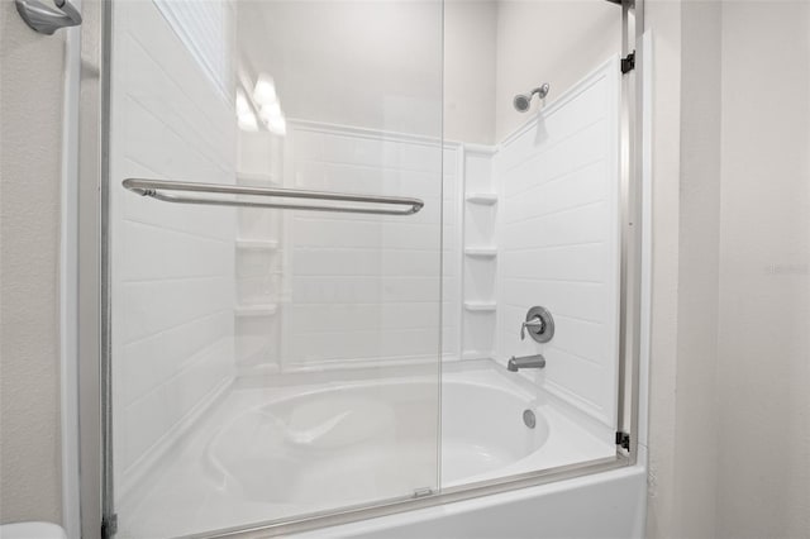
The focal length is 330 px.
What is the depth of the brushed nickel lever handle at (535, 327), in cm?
147.1
